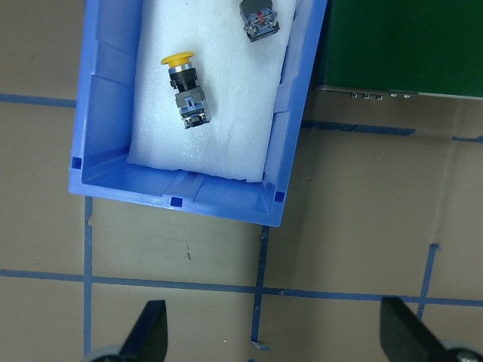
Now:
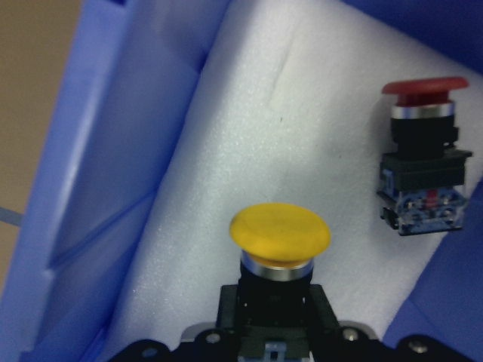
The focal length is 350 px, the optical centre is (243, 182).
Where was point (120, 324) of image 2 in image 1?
[135, 137]
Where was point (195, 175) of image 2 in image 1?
[151, 42]
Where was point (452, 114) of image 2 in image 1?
out of view
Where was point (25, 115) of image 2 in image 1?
[59, 44]
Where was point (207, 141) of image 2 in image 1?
[153, 23]
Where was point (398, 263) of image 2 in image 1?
[267, 65]
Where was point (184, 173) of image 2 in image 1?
[146, 43]
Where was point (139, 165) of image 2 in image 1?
[120, 28]
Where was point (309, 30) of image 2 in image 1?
out of view
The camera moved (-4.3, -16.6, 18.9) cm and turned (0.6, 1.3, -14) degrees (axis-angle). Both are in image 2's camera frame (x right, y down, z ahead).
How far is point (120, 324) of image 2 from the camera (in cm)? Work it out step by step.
Same point in image 1: (135, 137)
Lens distortion: small
With the camera's turn undone = (135, 137) rotated by (-0.6, -1.3, 14) degrees = (140, 115)
Disparity in y = 115 - 324 = -209 px
Pixels from centre = 115 - 182 = -67 px
Depth = (focal length · move down - pixels from centre · move ahead) / disparity = (350 · (-16.6) - (-67) · 18.9) / (-209) = (-5810 - (-1266.3)) / (-209) = -4543.7 / (-209) = 21.7 cm
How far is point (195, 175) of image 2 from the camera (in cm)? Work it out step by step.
Same point in image 1: (151, 42)
Lens distortion: small
With the camera's turn undone = (151, 42) rotated by (-0.6, -1.3, 14) degrees = (179, 26)
Disparity in y = 26 - 175 = -149 px
Pixels from centre = 26 - 182 = -156 px
Depth = (focal length · move down - pixels from centre · move ahead) / disparity = (350 · (-16.6) - (-156) · 18.9) / (-149) = (-5810 - (-2948.4)) / (-149) = -2861.6 / (-149) = 19.2 cm
